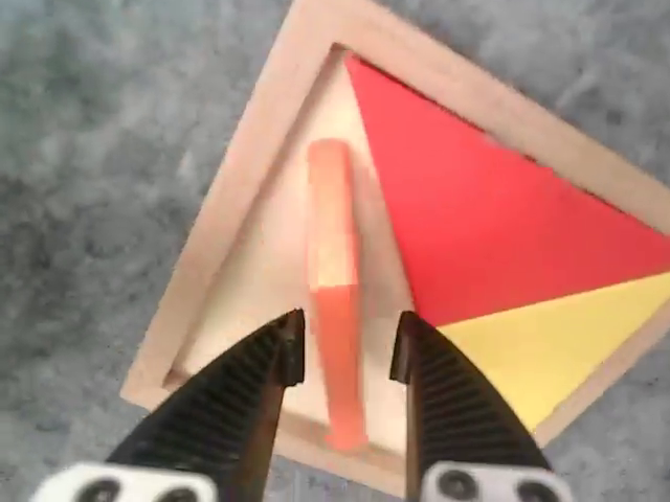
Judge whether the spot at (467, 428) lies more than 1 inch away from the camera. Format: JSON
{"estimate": true}
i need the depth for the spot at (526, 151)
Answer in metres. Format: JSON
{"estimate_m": 0.102}
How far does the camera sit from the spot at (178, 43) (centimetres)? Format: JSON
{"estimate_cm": 10.2}
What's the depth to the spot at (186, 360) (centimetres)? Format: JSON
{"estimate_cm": 13.7}
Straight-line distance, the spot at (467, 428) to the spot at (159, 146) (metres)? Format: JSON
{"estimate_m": 0.091}
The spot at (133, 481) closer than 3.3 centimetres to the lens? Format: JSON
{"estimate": false}
